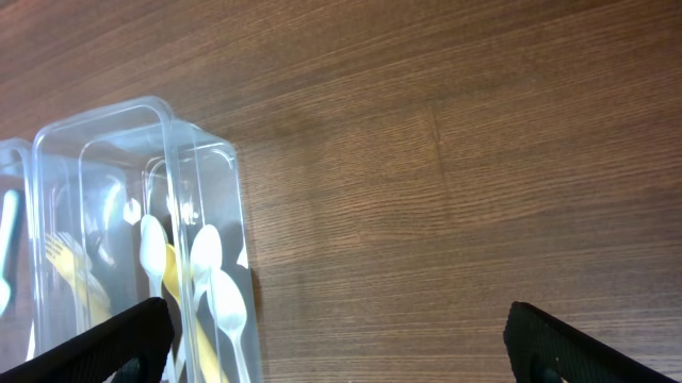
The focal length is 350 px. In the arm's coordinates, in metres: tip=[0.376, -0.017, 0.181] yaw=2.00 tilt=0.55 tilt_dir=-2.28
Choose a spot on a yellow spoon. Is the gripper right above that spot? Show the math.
Yellow spoon: pixel (207, 354)
Where the gripper would land: (397, 248)
Gap right in the picture ≈ -0.172 m
Gap up in the picture ≈ -0.102 m
Picture right, in the arm's axes = (cos(yaw), sin(yaw)) = (cos(2.00), sin(2.00)) = (-0.416, 0.909)
Picture up, in the arm's axes = (-sin(yaw), cos(yaw)) = (-0.909, -0.416)
Move = gap right * picture right + gap up * picture up = -0.172 * (-0.416, 0.909) + (-0.102) * (-0.909, -0.416) = (0.164, -0.114) m
Target = tip + move = (0.376, -0.017) + (0.164, -0.114) = (0.540, -0.131) m
Distance to move = sqrt(0.164^2 + (-0.114)^2) = 0.200 m
Lined up (within 0.02 m)? 0.200 >= 0.02, so no
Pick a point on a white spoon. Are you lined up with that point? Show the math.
White spoon: pixel (226, 301)
Where the gripper would land: (397, 248)
Gap right in the picture ≈ -0.148 m
Gap up in the picture ≈ -0.050 m
Picture right, in the arm's axes = (cos(yaw), sin(yaw)) = (cos(2.00), sin(2.00)) = (-0.416, 0.909)
Picture up, in the arm's axes = (-sin(yaw), cos(yaw)) = (-0.909, -0.416)
Move = gap right * picture right + gap up * picture up = -0.148 * (-0.416, 0.909) + (-0.050) * (-0.909, -0.416) = (0.107, -0.114) m
Target = tip + move = (0.376, -0.017) + (0.107, -0.114) = (0.483, -0.131) m
Distance to move = sqrt(0.107^2 + (-0.114)^2) = 0.156 m
Lined up (within 0.02 m)? 0.156 >= 0.02, so no
